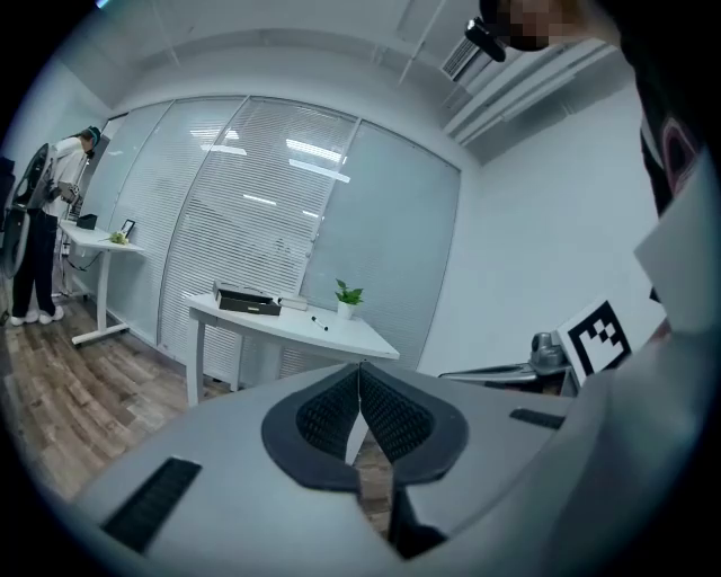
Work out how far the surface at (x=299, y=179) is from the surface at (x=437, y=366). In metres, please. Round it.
Just about 1.87 m.
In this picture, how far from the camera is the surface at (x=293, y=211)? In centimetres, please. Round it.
109 cm.
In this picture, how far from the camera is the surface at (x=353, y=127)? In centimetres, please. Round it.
Around 115 cm.
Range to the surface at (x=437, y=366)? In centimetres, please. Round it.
131 cm from the camera.
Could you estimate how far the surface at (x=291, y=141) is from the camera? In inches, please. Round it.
I'd estimate 41 in.
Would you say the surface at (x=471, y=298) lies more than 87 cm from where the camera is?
yes
